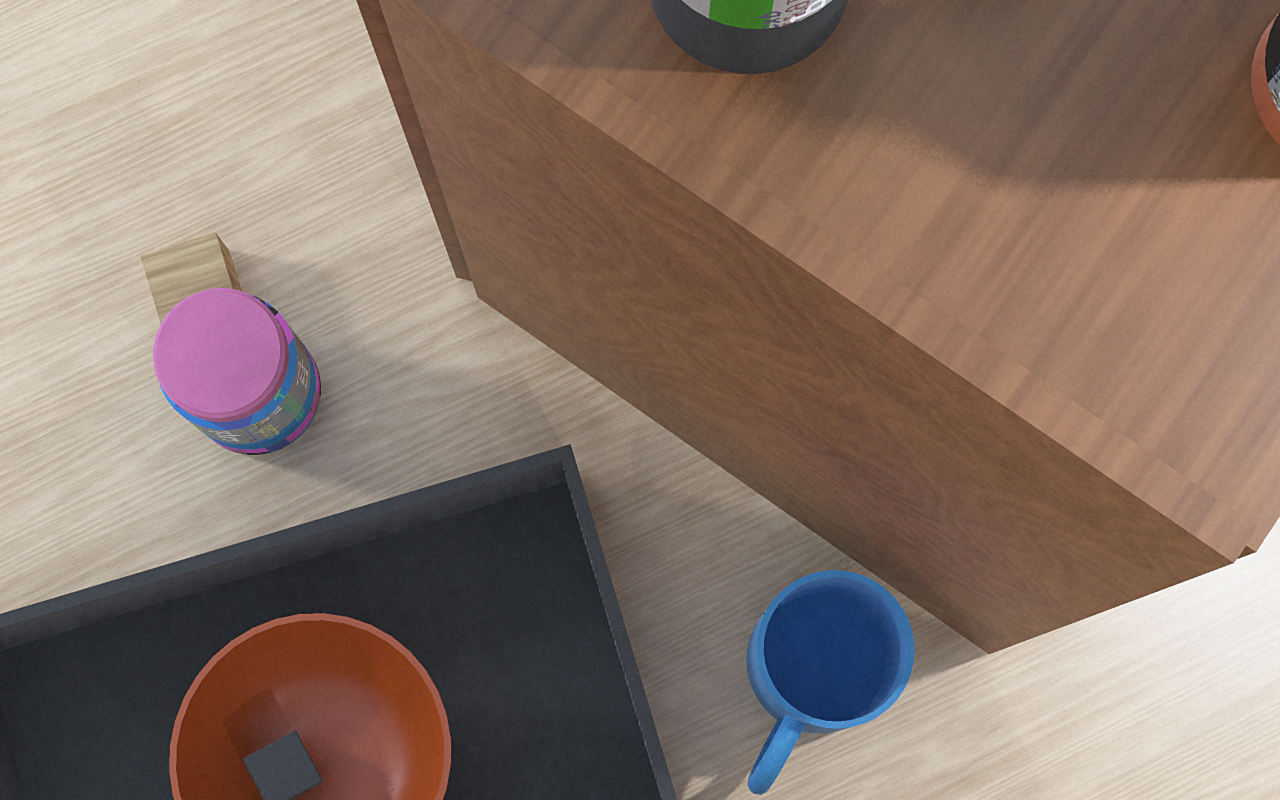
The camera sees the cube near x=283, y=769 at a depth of 100.0 cm.
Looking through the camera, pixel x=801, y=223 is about 64.7 cm away.
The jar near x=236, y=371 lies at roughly 99.0 cm from the camera.
